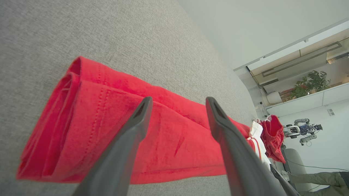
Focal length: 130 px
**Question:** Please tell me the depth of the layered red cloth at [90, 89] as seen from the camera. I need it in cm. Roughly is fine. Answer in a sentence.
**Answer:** Seen from the camera, the layered red cloth at [90, 89] lies at a depth of 9 cm.

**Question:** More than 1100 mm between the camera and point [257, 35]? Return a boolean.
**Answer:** false

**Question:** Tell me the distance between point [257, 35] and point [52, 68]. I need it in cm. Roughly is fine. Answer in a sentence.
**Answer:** The segment joining point [257, 35] and point [52, 68] has a length of 89 cm.

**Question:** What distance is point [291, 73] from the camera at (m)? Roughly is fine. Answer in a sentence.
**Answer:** Point [291, 73] lies at roughly 3.20 m from the camera.

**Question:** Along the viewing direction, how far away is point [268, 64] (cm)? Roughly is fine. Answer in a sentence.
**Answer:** Point [268, 64] appears at a camera distance of 308 cm.

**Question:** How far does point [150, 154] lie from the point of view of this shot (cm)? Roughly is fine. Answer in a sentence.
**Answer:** Point [150, 154] sits 13 cm from the camera.

